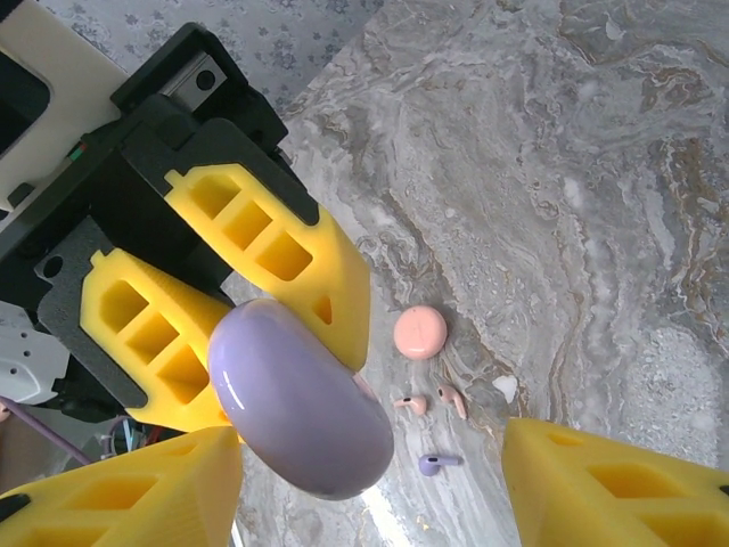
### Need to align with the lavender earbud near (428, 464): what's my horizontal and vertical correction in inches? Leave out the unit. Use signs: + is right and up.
(2, -9)

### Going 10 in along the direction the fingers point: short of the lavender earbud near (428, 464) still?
No

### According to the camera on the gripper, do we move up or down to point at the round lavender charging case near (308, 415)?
up

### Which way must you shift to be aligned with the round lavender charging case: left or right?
left

